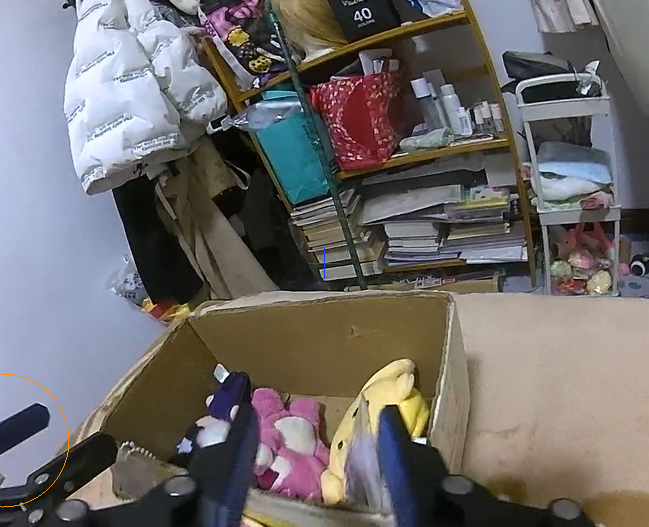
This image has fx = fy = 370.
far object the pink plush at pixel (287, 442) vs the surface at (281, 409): the surface at (281, 409)
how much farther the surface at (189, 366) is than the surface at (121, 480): 11.1 cm
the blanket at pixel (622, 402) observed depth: 19.9 cm
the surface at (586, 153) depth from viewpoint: 68.6 cm
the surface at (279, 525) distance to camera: 18.3 cm
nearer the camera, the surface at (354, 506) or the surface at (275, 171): the surface at (354, 506)
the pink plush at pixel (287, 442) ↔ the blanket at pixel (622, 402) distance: 26.0 cm
